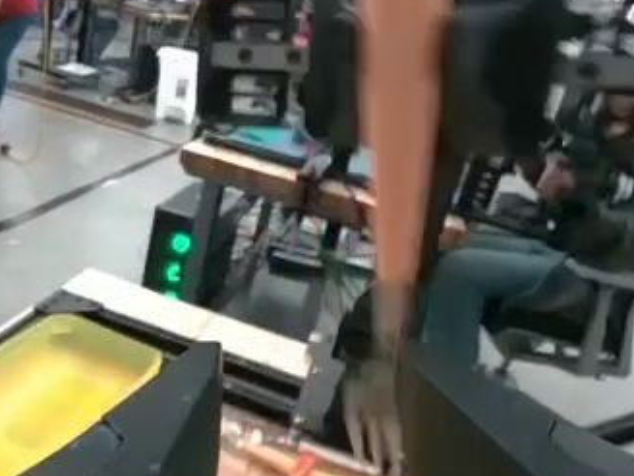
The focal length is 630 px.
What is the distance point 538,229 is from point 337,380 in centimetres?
126.1

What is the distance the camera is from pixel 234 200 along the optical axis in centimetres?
209.8

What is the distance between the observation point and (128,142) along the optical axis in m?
4.725

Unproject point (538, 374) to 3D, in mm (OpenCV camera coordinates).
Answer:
(977, 610, 2865)

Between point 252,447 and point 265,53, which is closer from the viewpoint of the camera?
point 265,53

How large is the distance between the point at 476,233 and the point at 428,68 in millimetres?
1671

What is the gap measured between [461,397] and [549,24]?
0.540ft

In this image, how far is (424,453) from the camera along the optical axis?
3.63 inches

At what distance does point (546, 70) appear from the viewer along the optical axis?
0.211m

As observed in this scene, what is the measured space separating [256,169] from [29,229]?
1723mm

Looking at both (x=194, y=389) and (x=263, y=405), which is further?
(x=263, y=405)

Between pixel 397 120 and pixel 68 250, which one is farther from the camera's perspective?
pixel 68 250

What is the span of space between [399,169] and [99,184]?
3.807m

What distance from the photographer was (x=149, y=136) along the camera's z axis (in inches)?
195.78

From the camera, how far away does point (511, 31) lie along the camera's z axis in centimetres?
20.1

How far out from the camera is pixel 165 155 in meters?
4.638

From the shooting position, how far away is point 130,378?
24.46 inches

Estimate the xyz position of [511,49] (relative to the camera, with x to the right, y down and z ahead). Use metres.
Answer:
(0.060, -0.058, 0.203)

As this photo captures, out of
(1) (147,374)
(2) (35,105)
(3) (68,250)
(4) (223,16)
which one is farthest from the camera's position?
(2) (35,105)

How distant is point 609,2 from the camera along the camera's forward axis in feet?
0.734

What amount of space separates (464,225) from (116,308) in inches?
46.47

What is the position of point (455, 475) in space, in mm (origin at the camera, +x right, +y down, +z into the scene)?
(18, 31, 82)

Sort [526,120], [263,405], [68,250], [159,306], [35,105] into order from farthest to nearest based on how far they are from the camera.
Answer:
[35,105]
[68,250]
[159,306]
[263,405]
[526,120]
